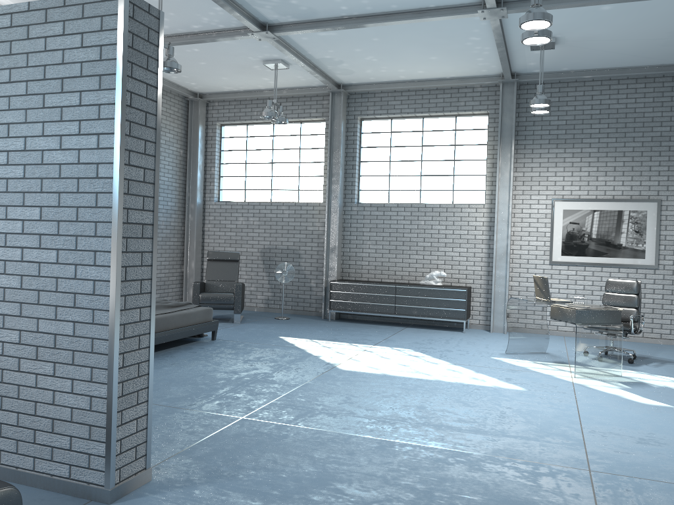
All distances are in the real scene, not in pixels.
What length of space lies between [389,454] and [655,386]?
11.5ft

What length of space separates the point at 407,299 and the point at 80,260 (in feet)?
22.4

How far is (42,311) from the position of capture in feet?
9.80

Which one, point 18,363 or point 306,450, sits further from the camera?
point 306,450

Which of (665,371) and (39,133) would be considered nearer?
(39,133)

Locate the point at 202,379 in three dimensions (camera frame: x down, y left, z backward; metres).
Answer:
(1.18, 1.25, -5.43)

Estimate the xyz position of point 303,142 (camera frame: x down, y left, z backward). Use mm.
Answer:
(-2008, 617, -10630)

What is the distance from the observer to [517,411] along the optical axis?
186 inches

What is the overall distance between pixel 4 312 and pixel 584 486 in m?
3.29

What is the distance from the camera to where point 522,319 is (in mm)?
7366

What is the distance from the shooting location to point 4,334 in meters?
3.07

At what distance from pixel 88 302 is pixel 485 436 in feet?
9.01

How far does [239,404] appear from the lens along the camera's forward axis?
4.63m

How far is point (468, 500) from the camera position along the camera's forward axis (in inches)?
119

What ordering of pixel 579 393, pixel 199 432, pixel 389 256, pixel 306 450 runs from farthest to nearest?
pixel 389 256 → pixel 579 393 → pixel 199 432 → pixel 306 450

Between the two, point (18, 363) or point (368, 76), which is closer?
point (18, 363)

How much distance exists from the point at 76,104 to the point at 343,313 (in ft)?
25.0

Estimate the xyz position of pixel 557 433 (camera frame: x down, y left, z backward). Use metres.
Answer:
(1.30, -1.58, -4.18)

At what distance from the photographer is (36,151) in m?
3.00

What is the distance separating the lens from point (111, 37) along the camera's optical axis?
283cm

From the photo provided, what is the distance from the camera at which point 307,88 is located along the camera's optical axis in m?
10.1

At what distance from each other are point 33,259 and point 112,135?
786 mm

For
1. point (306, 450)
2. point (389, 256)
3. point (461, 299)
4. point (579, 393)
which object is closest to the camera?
point (306, 450)
